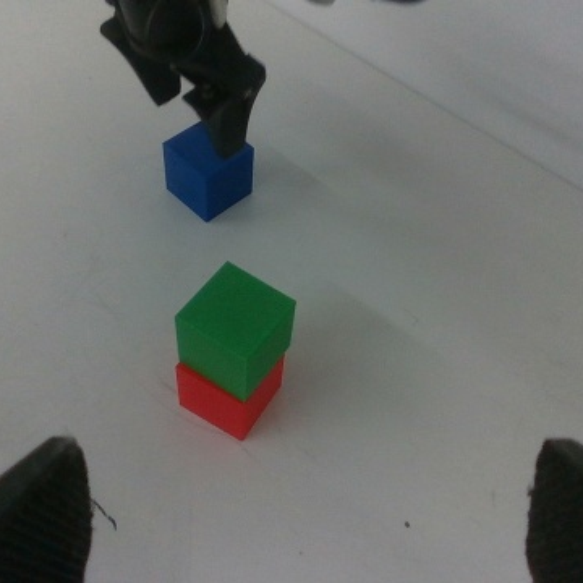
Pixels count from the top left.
What distance lies between the red cube located at (x=229, y=399) and the tips of the gripper? A rough figure will do.
Estimated at 33 cm.
For alignment with the green cube located at (x=235, y=329), what lateral step should the arm take? A rough figure will do.
It comes to 3 cm to the left.
In which direction and by how much should the end effector translate sideways to align with the blue cube located at (x=208, y=169)? A rough figure will do.
6 cm to the left, roughly.
From the tips of the fingers, how far forward along the approach axis is the green cube located at (x=235, y=329)? A rough figure will do.
Roughly 27 cm ahead of the tips.
